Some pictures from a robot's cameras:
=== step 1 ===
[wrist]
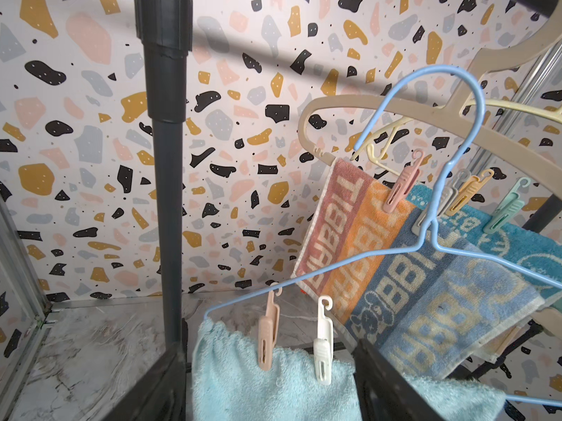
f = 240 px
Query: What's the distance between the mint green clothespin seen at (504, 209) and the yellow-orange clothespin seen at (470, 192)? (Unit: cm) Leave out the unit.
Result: 4.5
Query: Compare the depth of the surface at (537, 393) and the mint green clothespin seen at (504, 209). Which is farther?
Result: surface at (537, 393)
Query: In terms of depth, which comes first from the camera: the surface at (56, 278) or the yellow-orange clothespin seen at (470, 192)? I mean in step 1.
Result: yellow-orange clothespin seen at (470, 192)
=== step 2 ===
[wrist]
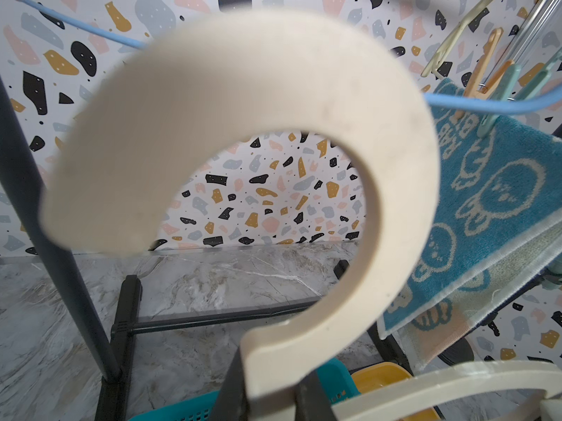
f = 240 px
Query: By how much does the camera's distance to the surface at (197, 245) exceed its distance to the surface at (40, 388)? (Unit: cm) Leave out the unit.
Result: 29.4
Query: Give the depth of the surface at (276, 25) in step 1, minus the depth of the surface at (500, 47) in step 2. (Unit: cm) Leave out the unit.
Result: -13.8
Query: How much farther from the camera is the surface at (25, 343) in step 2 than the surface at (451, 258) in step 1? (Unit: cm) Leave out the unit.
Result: 12.8
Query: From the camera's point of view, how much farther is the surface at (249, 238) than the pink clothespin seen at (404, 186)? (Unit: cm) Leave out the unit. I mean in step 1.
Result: 37.7
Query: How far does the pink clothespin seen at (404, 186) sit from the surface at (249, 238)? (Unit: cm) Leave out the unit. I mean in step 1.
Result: 45.4
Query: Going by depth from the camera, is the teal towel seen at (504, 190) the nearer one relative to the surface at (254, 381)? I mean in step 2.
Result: no
